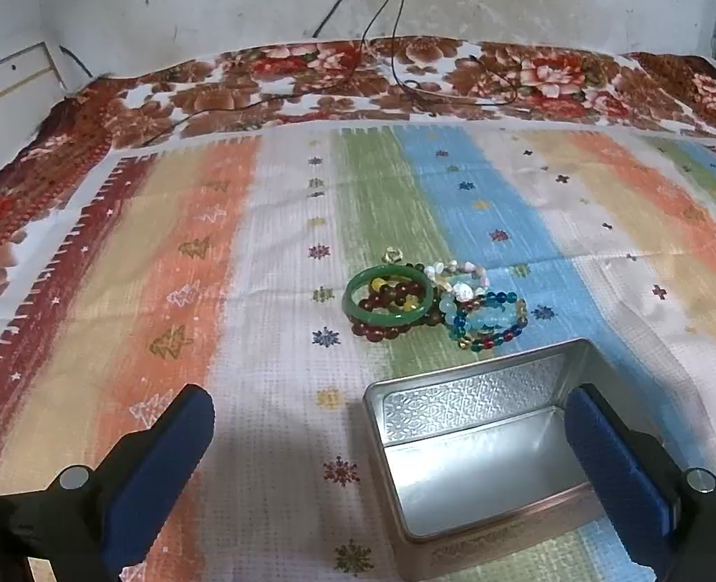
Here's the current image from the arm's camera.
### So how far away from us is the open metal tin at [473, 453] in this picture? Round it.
26 cm

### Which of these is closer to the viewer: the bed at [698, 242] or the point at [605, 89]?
the bed at [698, 242]

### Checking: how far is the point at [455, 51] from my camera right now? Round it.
92 cm

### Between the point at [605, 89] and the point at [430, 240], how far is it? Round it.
82 cm

